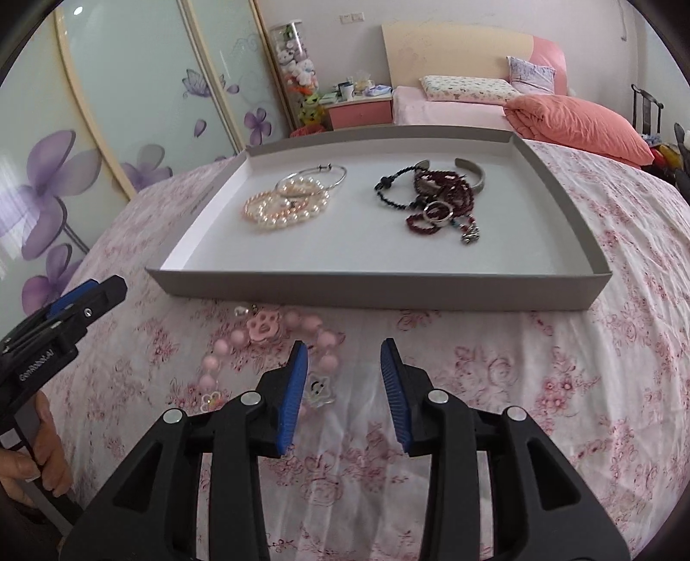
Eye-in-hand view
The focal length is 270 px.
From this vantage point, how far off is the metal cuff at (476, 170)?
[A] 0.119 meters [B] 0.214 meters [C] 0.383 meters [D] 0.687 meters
B
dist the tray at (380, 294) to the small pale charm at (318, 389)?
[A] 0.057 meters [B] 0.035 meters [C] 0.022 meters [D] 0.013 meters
A
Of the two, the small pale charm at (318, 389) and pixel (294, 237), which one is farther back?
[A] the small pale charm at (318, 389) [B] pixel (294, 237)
B
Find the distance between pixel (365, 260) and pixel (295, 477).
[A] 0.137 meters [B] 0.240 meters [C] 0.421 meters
A
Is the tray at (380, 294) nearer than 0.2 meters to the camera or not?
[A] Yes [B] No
A
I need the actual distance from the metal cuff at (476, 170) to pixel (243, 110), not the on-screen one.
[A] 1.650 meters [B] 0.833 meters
A
